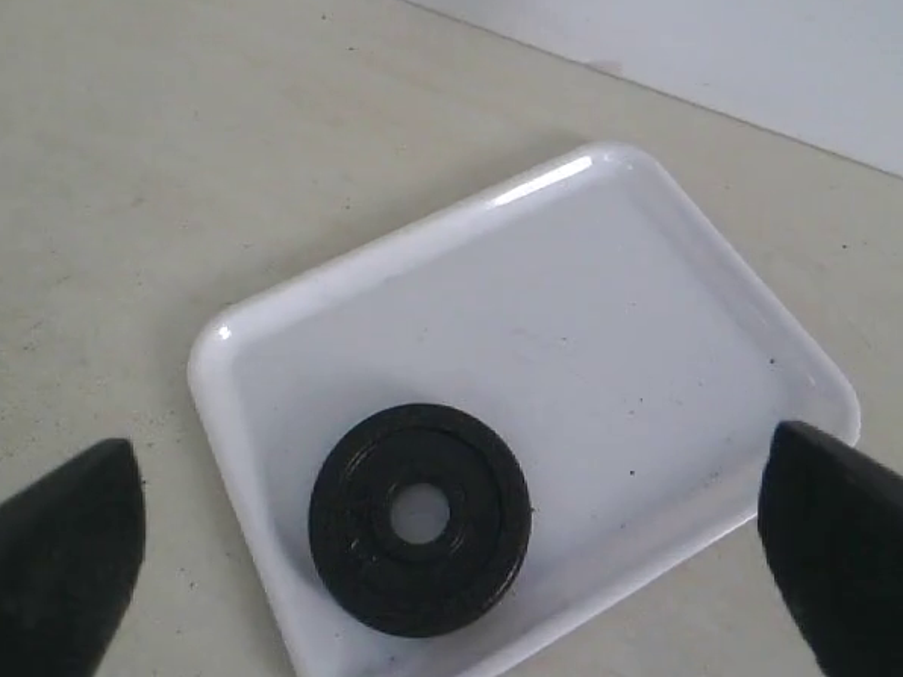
In the tool frame, what's the up-or-down component of the offset to the black plate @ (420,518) from the tool axis?
A) 5.5 inches up B) 5.5 inches down
B) 5.5 inches down

How far do the fingertips need to slide left or right to match up with the black plate? Report lengths in inches.
0.4 inches to the left.

how far do I still have to push forward to be even with the black plate
A) 11.8 inches B) 6.6 inches
B) 6.6 inches

From the tips of the fingers, how far forward along the approach axis is the tray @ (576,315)?
A) 9.9 inches B) 38.8 inches C) 19.6 inches D) 77.0 inches
A) 9.9 inches

Compute the lateral displacement of the tray from the center of the fingertips.
A) 2.7 inches to the right B) 2.7 inches to the left
A) 2.7 inches to the right

